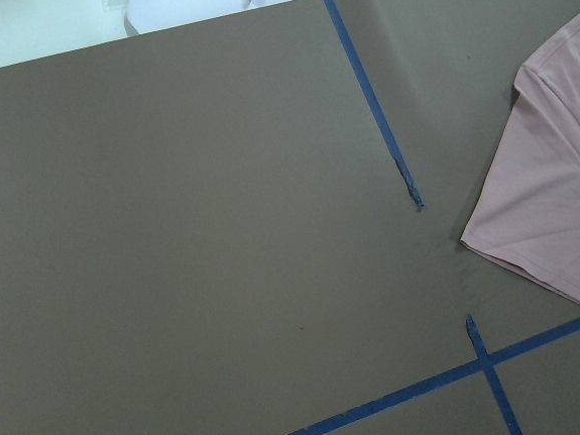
Less than 30 inches between the lens and the spot at pixel (109, 259)? Reply YES or NO.

YES

Along the viewing direction, how far away is the spot at pixel (143, 375)?

14.9 inches

How distant is the spot at pixel (422, 434) from the spot at pixel (322, 27)?

15.7 inches

